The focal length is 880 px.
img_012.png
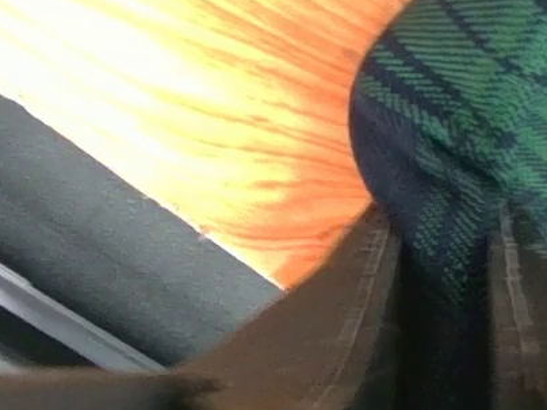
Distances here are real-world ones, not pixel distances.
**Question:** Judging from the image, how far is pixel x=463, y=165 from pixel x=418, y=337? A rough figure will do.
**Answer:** They're about 26 mm apart.

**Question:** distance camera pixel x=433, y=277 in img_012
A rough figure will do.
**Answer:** The depth is 124 mm.

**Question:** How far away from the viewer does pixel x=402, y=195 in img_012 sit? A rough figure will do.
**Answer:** Close to 129 mm.

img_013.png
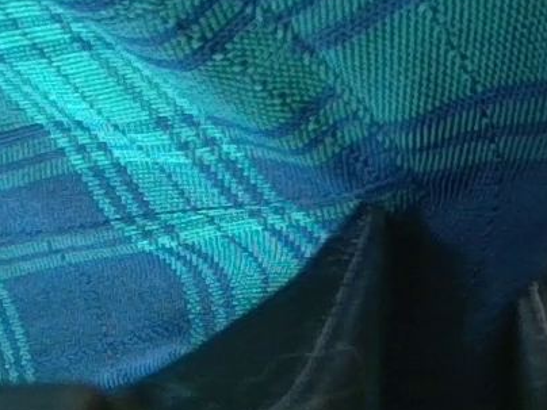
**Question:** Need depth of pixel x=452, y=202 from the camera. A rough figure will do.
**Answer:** Depth: 126 mm.

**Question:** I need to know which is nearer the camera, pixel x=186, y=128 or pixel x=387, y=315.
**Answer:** pixel x=387, y=315

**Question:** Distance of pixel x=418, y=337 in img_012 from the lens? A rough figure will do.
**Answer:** Estimated at 123 mm.

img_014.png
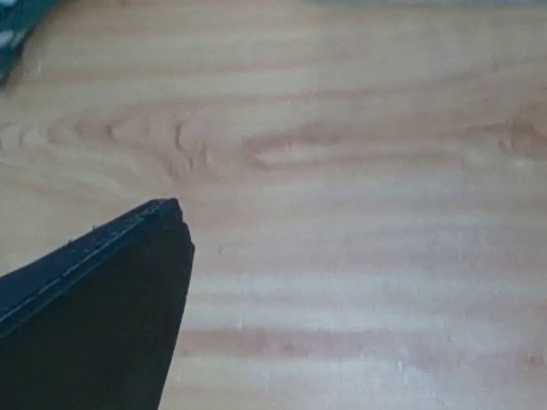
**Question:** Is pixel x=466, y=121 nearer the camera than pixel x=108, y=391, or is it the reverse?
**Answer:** The closer one is pixel x=108, y=391.

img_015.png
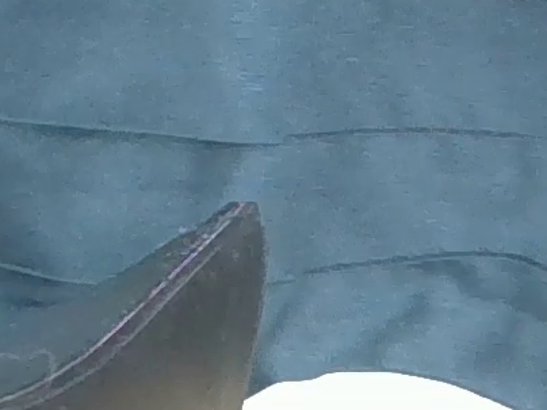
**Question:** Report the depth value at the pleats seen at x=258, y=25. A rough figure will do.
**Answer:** Maybe 249 mm.

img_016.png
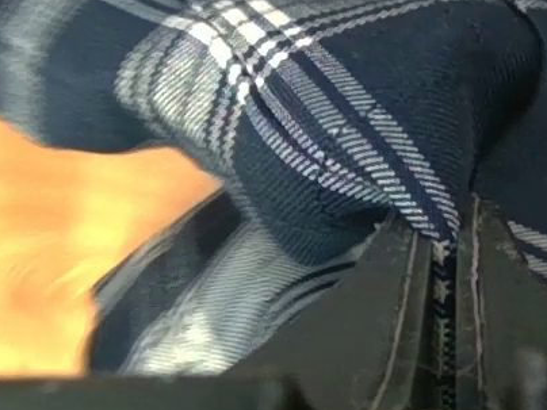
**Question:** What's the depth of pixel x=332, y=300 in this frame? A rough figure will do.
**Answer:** 100 mm or so.

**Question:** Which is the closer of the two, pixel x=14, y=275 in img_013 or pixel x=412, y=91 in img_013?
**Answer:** That would be pixel x=412, y=91 in img_013.

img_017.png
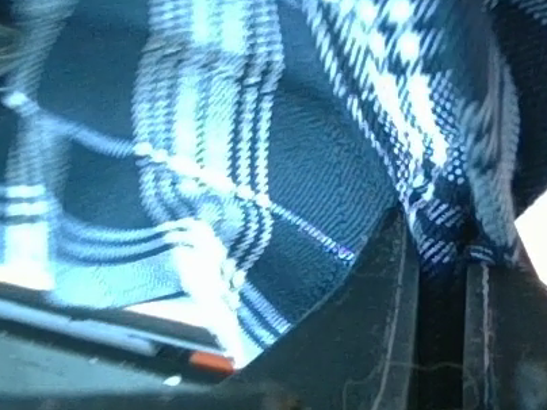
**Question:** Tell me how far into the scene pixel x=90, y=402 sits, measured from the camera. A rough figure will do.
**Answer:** The depth is 37 mm.

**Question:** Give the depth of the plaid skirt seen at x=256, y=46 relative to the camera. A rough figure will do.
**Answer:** Approximately 234 mm.

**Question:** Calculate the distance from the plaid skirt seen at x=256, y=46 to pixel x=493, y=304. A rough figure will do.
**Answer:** Close to 152 mm.

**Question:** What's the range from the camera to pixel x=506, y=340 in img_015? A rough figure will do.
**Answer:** 253 mm from the camera.

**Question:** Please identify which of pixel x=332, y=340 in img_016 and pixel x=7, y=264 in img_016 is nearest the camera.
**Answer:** Going with pixel x=332, y=340 in img_016.

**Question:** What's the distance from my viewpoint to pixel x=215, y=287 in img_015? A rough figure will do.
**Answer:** It's about 123 mm away.

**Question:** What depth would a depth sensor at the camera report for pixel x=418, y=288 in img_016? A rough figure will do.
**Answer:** 106 mm from the camera.

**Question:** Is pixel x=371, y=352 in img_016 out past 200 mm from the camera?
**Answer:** No

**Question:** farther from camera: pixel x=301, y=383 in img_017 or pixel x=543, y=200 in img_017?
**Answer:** Pixel x=543, y=200 in img_017 is further.

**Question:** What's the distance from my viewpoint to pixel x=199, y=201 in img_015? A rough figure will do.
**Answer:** About 286 mm.

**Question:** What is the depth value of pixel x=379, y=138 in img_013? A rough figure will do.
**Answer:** I'd estimate 129 mm.

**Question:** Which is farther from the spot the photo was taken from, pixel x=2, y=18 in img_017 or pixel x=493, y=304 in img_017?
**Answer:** Pixel x=2, y=18 in img_017 sits farther back.

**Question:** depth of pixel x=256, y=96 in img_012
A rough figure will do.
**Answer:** About 141 mm from the camera.

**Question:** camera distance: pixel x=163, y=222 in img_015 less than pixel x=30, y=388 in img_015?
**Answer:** No

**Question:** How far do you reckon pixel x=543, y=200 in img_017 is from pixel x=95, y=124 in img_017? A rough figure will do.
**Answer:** Approximately 132 mm.

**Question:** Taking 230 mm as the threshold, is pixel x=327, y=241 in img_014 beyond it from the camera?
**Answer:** Yes

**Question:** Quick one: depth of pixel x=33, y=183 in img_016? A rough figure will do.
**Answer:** Estimated at 382 mm.

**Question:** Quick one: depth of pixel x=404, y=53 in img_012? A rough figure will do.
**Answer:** It's roughly 129 mm from the lens.

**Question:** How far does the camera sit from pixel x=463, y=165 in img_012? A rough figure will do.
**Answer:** That's 128 mm.

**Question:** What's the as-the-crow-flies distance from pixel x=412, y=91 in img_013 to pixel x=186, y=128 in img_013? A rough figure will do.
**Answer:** My estimate is 47 mm.

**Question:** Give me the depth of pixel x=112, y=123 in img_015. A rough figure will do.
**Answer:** The camera is 287 mm from pixel x=112, y=123 in img_015.

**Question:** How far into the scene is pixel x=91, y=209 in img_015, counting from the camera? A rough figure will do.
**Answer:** It's roughly 308 mm from the lens.

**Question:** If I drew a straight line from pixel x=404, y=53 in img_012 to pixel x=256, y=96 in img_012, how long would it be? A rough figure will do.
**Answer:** Roughly 26 mm.

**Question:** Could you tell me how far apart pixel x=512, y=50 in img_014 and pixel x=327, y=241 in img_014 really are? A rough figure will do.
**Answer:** Around 128 mm, point to point.

